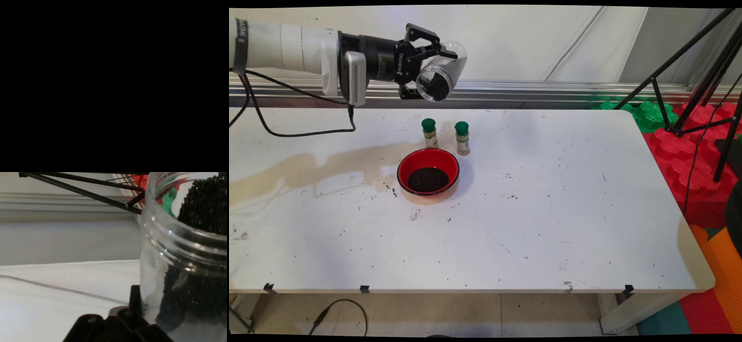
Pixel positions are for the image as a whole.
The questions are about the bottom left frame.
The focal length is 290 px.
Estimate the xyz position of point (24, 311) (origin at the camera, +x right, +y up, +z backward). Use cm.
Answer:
(-22.6, -13.7, -77.3)

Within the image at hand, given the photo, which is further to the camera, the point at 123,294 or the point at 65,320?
the point at 123,294

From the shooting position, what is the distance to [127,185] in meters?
1.109

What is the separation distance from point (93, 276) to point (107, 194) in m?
0.491

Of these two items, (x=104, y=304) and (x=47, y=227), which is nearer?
(x=104, y=304)

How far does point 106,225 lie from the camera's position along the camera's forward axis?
112.6 cm

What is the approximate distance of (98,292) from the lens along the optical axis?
2.787 ft

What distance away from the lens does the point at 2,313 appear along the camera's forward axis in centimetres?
76.0

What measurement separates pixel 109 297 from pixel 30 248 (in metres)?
0.315

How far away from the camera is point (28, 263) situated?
0.911 meters

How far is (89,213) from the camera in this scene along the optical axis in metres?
1.141

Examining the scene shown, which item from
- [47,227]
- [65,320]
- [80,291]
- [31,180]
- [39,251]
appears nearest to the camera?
[65,320]

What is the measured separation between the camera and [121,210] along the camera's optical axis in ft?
3.858

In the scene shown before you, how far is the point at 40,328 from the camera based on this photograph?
0.743 m

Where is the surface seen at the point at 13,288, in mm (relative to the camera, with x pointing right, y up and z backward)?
(-268, -83, -814)

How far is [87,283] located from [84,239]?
0.220 meters

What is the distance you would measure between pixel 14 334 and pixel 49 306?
10.7cm

